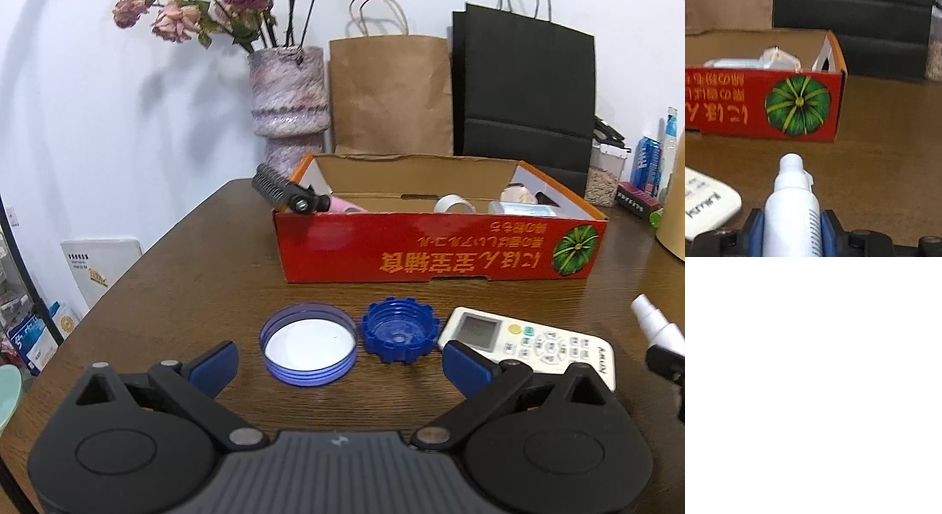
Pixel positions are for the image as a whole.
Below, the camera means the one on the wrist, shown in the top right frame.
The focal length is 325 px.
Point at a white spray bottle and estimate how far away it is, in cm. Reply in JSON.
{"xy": [793, 244], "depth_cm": 11.4}
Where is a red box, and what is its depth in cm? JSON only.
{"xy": [700, 104], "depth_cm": 29.1}
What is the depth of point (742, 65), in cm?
29.9
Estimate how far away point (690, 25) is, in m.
0.560
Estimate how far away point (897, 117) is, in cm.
36.9
